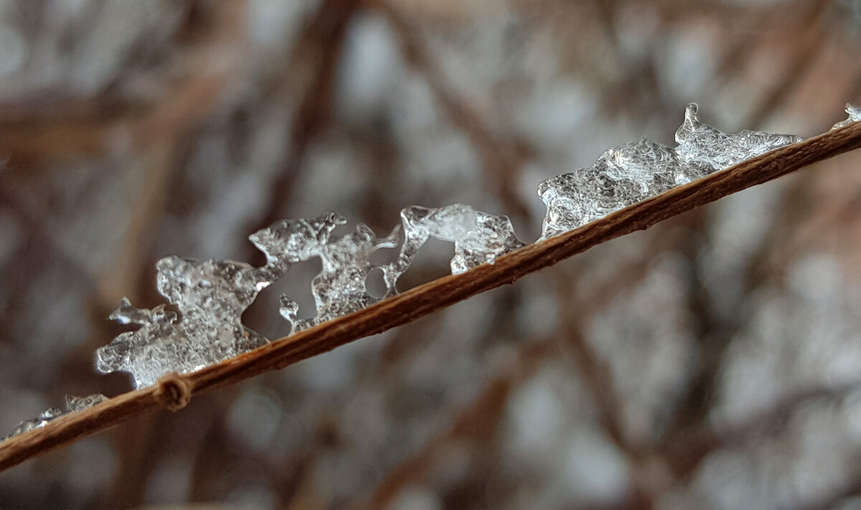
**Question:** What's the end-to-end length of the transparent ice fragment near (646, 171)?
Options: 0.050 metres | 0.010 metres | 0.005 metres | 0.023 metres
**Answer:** 0.023 metres

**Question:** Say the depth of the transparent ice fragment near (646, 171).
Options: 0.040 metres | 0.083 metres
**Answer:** 0.083 metres

